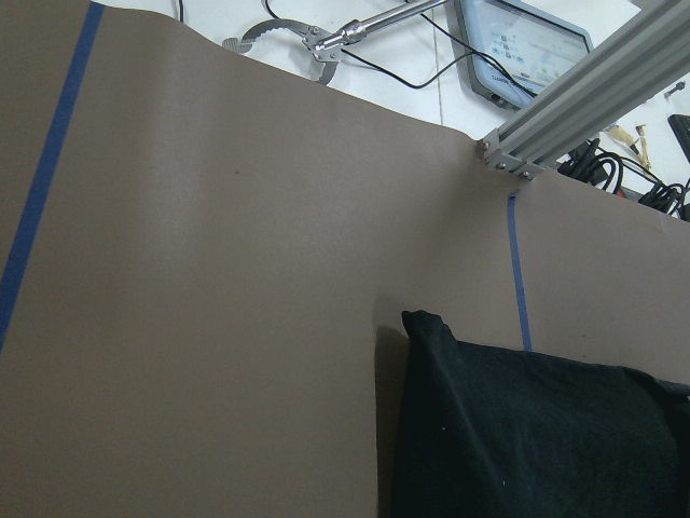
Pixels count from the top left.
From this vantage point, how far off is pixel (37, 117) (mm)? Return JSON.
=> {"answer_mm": 326}
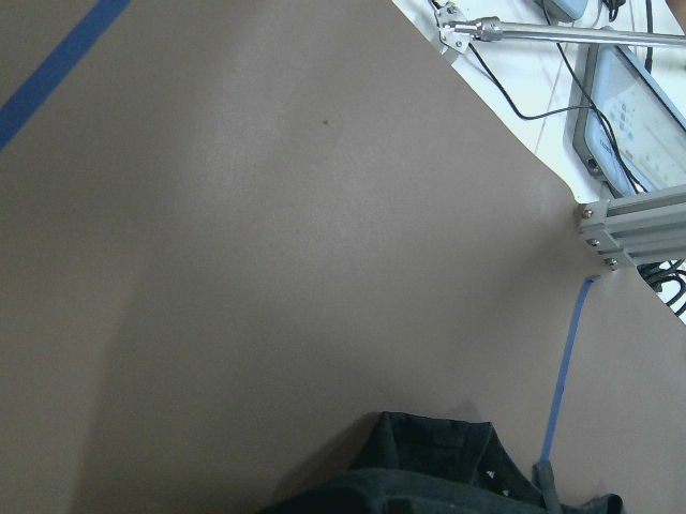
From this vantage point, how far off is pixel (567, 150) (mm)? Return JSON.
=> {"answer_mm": 652}
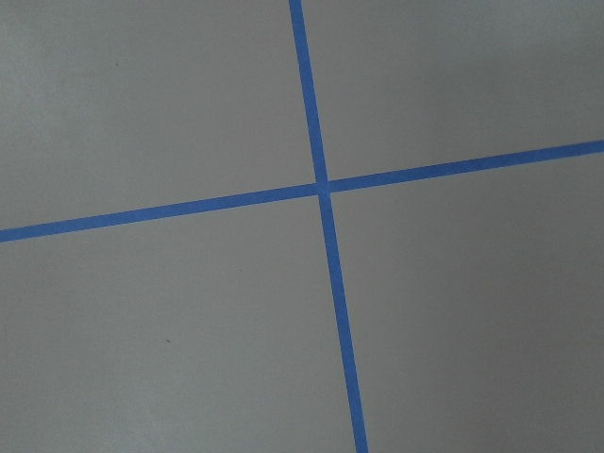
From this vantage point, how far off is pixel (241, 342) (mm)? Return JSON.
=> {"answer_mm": 362}
